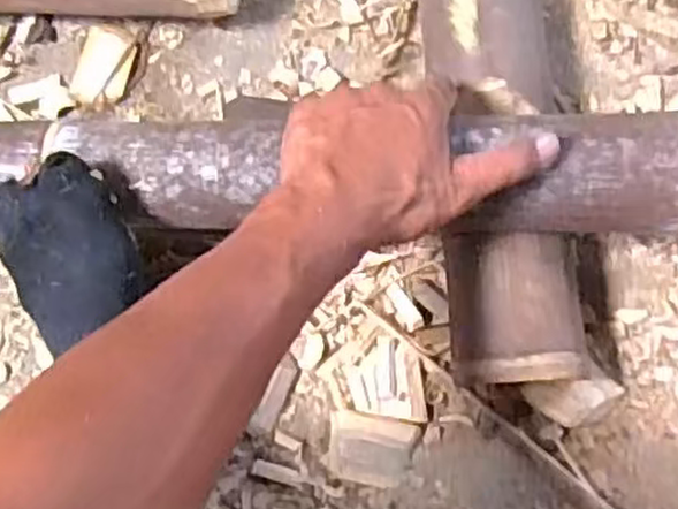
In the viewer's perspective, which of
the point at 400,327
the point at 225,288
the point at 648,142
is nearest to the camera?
the point at 225,288

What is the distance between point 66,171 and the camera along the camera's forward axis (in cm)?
48.3

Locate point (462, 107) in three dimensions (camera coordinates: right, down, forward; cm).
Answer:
(7.6, -9.2, 54.7)

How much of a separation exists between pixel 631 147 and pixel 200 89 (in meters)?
0.29

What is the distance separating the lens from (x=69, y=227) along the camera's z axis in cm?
49.1

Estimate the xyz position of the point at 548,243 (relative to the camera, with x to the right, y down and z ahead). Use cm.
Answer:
(12.5, -0.7, 53.8)

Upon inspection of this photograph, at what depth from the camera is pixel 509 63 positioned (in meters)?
0.55

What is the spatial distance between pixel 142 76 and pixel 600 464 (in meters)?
0.41

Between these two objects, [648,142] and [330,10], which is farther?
[330,10]

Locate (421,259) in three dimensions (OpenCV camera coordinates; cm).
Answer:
(5.5, 0.3, 59.9)

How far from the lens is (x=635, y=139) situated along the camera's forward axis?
0.49m

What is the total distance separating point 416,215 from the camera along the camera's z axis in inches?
17.87

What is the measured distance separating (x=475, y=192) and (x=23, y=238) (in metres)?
0.26

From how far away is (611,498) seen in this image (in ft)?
1.91

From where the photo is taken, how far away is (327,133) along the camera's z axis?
46.3cm

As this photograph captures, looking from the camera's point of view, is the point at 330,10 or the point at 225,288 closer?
the point at 225,288

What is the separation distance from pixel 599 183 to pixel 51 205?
1.013ft

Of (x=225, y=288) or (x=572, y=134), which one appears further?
(x=572, y=134)

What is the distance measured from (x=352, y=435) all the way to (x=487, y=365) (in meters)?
0.11

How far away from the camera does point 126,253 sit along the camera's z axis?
0.51 meters

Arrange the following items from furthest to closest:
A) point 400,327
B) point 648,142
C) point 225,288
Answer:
point 400,327 > point 648,142 > point 225,288

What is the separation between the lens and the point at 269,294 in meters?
0.38

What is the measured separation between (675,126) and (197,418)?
313mm
